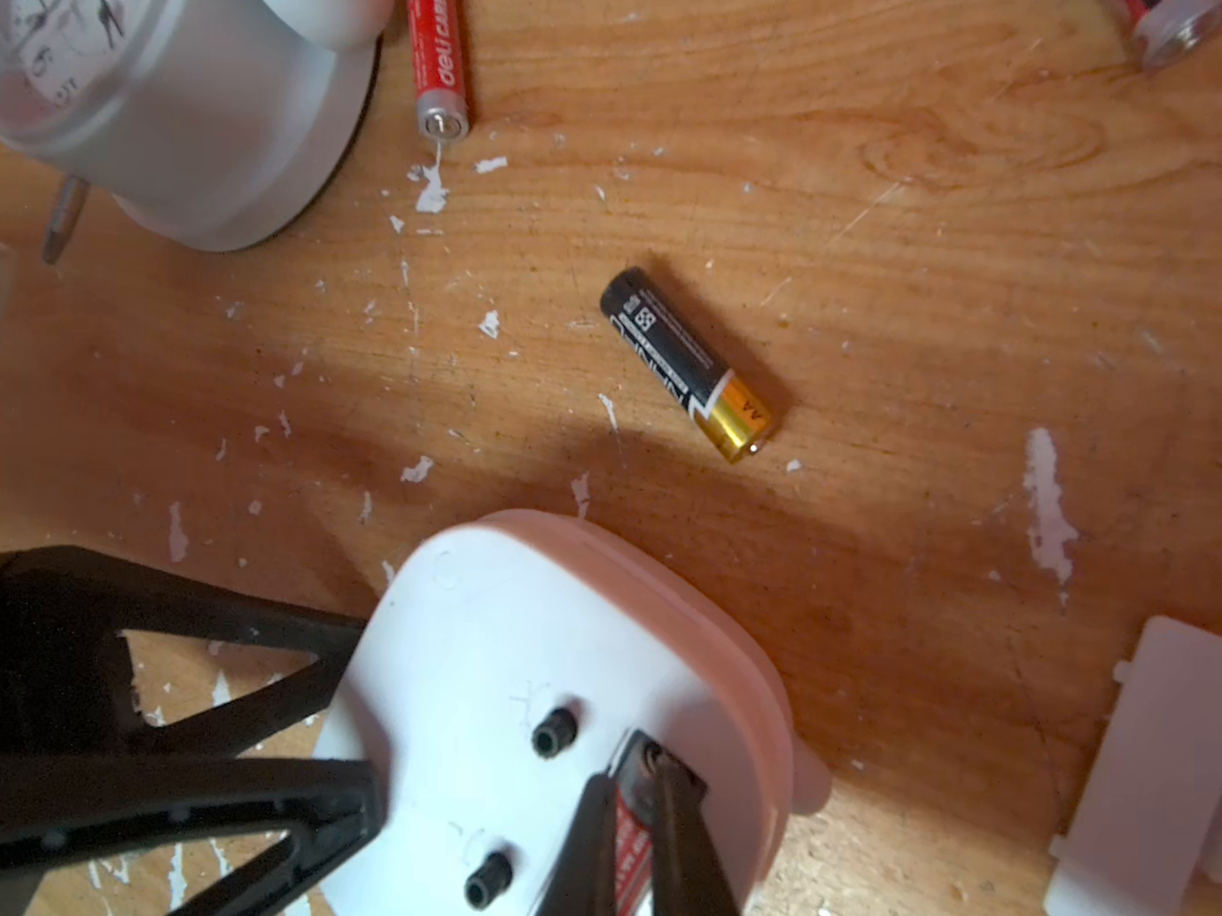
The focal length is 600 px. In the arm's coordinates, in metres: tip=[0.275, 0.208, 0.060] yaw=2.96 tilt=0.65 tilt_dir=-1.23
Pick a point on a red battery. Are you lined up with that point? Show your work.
Red battery: pixel (630, 853)
Going straight down, the gripper lands at: (641, 805)
Offset right in the image ≈ 0.001 m
Offset up in the image ≈ -0.004 m
Image right, in the arm's axes = (cos(yaw), sin(yaw)) = (cos(2.96), sin(2.96)) = (-0.984, 0.181)
Image up, in the arm's axes = (-sin(yaw), cos(yaw)) = (-0.181, -0.984)
Move = offset right · image right + offset up · image up = 0.001 · (-0.984, 0.181) + (-0.004) · (-0.181, -0.984) = (0.000, 0.004) m
Target = tip + move = (0.275, 0.208) + (0.000, 0.004) = (0.275, 0.212) m
Length of the move = √(0.000² + 0.004²) = 0.004 m
Lined up (within 0.02 m)? 0.004 < 0.02, so yes
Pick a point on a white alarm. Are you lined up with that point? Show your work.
White alarm: pixel (506, 648)
Going straight down, the gripper lands at: (641, 805)
Offset right in the image ≈ -0.029 m
Offset up in the image ≈ 0.019 m
Image right, in the arm's axes = (cos(yaw), sin(yaw)) = (cos(2.96), sin(2.96)) = (-0.984, 0.181)
Image up, in the arm's axes = (-sin(yaw), cos(yaw)) = (-0.181, -0.984)
Move = offset right · image right + offset up · image up = -0.029 · (-0.984, 0.181) + 0.019 · (-0.181, -0.984) = (0.025, -0.024) m
Target = tip + move = (0.275, 0.208) + (0.025, -0.024) = (0.300, 0.184) m
Length of the move = √(0.025² + (-0.024)²) = 0.035 m
Lined up (within 0.02 m)? 0.035 ≥ 0.02, so no
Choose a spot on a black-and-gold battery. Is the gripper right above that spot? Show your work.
Black-and-gold battery: pixel (685, 361)
Going straight down, the gripper lands at: (641, 805)
Offset right in the image ≈ -0.003 m
Offset up in the image ≈ 0.075 m
Image right, in the arm's axes = (cos(yaw), sin(yaw)) = (cos(2.96), sin(2.96)) = (-0.984, 0.181)
Image up, in the arm's axes = (-sin(yaw), cos(yaw)) = (-0.181, -0.984)
Move = offset right · image right + offset up · image up = -0.003 · (-0.984, 0.181) + 0.075 · (-0.181, -0.984) = (-0.011, -0.074) m
Target = tip + move = (0.275, 0.208) + (-0.011, -0.074) = (0.264, 0.134) m
Length of the move = √((-0.011)² + (-0.074)²) = 0.075 m
Lined up (within 0.02 m)? 0.075 ≥ 0.02, so no
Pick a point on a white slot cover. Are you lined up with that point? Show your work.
White slot cover: pixel (1159, 803)
Going straight down, the gripper lands at: (641, 805)
Offset right in the image ≈ 0.083 m
Offset up in the image ≈ -0.005 m
Image right, in the arm's axes = (cos(yaw), sin(yaw)) = (cos(2.96), sin(2.96)) = (-0.984, 0.181)
Image up, in the arm's axes = (-sin(yaw), cos(yaw)) = (-0.181, -0.984)
Move = offset right · image right + offset up · image up = 0.083 · (-0.984, 0.181) + (-0.005) · (-0.181, -0.984) = (-0.081, 0.020) m
Target = tip + move = (0.275, 0.208) + (-0.081, 0.020) = (0.194, 0.228) m
Length of the move = √((-0.081)² + 0.020²) = 0.083 m
Lined up (within 0.02 m)? 0.083 ≥ 0.02, so no
